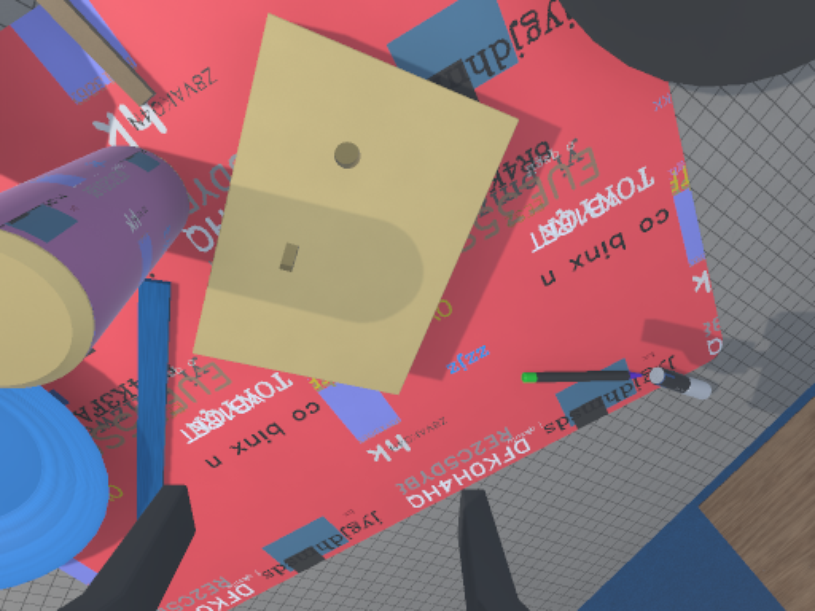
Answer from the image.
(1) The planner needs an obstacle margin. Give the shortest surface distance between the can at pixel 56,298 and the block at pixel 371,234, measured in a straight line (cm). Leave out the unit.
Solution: 1.9
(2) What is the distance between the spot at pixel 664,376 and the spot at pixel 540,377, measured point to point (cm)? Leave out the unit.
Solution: 9.6
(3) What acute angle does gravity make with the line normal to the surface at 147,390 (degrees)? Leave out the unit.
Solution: 0
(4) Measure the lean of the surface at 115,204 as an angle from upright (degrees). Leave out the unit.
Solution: 0
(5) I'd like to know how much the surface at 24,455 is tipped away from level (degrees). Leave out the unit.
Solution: 0
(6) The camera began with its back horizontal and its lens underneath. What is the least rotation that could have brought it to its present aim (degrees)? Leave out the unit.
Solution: 29
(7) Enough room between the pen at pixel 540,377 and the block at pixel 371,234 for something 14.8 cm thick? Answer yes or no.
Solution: no
